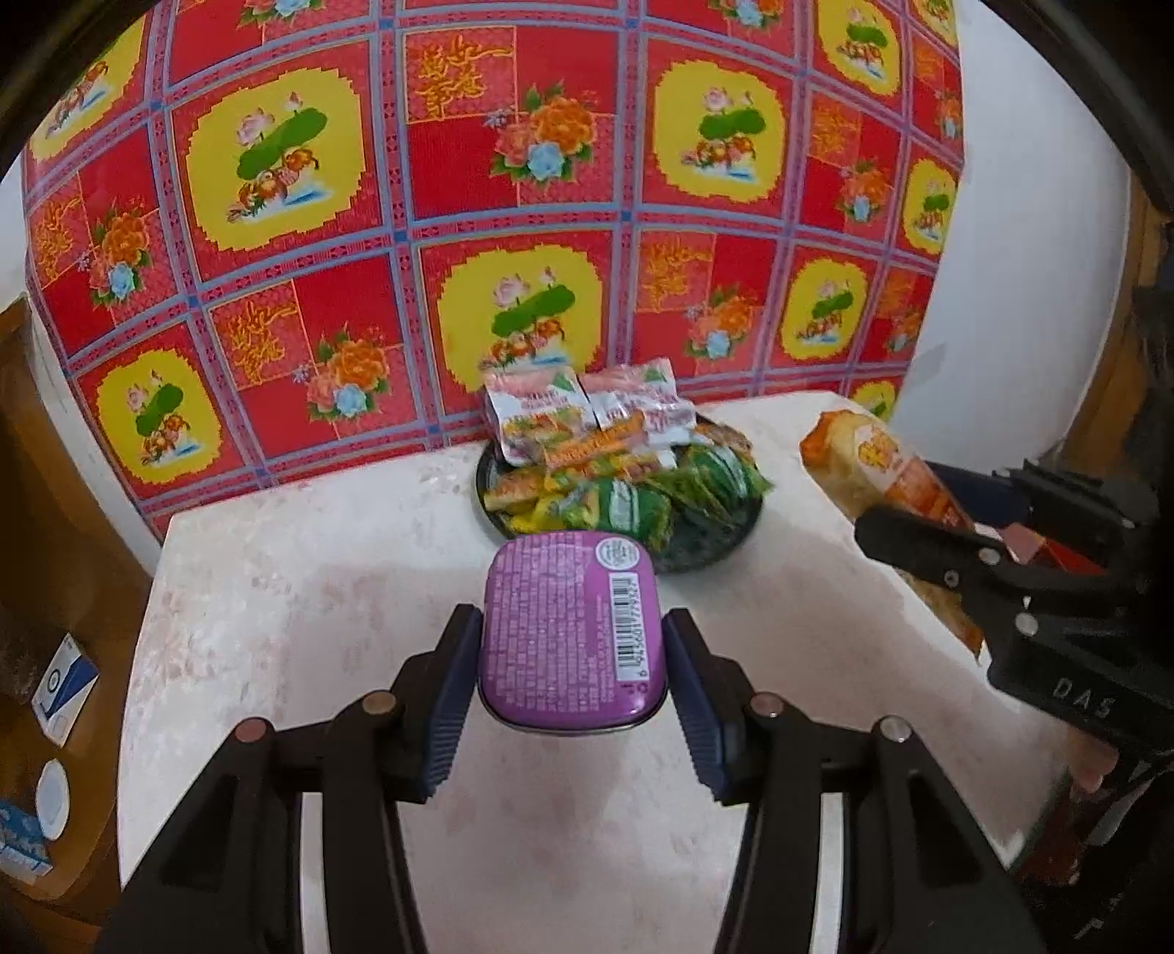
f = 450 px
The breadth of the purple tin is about 4.4 centimetres.
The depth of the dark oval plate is 22.5 centimetres.
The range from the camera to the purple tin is 10.4 centimetres.
